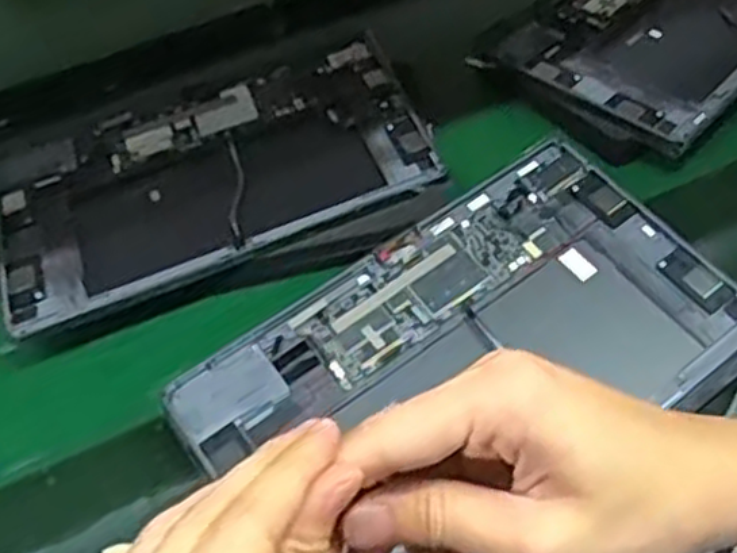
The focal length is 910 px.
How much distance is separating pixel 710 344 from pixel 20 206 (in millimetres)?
416

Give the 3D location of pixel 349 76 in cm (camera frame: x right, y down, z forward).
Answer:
(-1.2, -13.7, 62.1)

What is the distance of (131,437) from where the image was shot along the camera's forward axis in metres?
0.497

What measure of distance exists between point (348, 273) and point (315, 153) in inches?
4.72

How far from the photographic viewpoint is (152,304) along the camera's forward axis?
1.768 ft

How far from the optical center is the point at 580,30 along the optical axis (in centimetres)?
61.0

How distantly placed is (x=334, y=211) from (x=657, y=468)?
0.307 meters

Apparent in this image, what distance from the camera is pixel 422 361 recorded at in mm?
459

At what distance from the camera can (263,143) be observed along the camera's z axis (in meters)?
0.597

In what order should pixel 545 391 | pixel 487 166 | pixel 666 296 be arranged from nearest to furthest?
pixel 545 391
pixel 666 296
pixel 487 166

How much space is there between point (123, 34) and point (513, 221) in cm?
79.1

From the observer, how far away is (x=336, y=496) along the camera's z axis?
0.871 ft

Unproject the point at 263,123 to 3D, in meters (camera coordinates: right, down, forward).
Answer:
(-0.067, -0.101, 0.610)

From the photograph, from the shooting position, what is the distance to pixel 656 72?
0.575 meters

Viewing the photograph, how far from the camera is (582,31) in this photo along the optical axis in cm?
60.9

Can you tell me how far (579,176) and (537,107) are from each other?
4.11 inches

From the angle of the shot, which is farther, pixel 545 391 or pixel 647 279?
pixel 647 279

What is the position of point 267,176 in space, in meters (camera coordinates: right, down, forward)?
(-0.060, -0.063, 0.577)

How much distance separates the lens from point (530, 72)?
58.2cm

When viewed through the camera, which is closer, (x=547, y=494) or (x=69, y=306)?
(x=547, y=494)

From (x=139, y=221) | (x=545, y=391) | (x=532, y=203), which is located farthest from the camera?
(x=139, y=221)

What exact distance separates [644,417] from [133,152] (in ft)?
1.373

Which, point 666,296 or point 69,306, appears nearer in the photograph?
point 666,296
